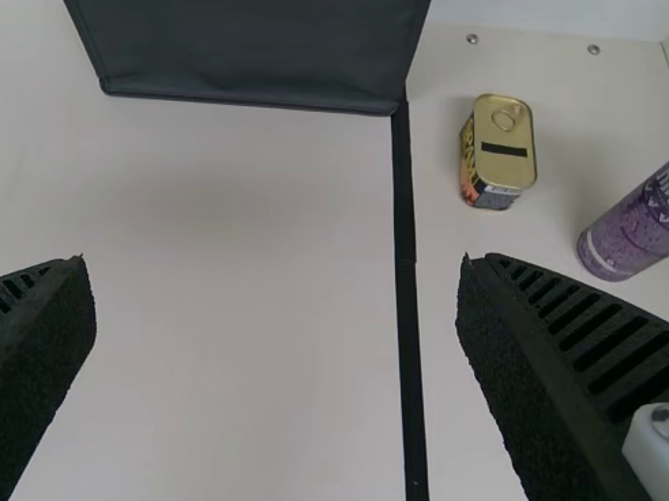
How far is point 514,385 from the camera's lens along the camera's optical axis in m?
0.088

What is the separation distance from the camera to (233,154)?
19.85 inches

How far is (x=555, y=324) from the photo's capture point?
9.1 cm

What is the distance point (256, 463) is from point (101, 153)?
0.310 metres

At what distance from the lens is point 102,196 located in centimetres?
47.2

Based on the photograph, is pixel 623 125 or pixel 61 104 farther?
pixel 623 125

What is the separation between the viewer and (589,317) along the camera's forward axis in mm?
88

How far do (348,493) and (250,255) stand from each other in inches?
8.09

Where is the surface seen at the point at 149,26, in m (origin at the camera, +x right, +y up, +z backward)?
(-0.158, 0.191, -0.443)

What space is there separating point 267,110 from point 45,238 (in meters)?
0.237

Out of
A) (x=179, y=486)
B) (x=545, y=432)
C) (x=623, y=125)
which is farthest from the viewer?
(x=623, y=125)

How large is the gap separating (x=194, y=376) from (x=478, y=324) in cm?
35.4

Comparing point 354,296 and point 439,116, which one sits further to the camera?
point 439,116

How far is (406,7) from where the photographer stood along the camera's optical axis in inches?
16.76

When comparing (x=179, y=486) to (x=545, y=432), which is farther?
(x=179, y=486)

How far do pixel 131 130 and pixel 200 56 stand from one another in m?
0.100

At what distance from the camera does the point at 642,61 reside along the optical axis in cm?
61.4

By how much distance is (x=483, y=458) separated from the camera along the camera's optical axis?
1.378ft

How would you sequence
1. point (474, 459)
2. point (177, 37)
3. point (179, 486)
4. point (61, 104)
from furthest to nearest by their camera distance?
point (61, 104) > point (177, 37) > point (474, 459) > point (179, 486)

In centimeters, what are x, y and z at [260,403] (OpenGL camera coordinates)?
(-5.8, -11.9, -41.7)

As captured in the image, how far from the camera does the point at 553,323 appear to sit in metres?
0.091

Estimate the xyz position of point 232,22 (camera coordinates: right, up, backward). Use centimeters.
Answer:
(-8.6, 19.1, -43.8)
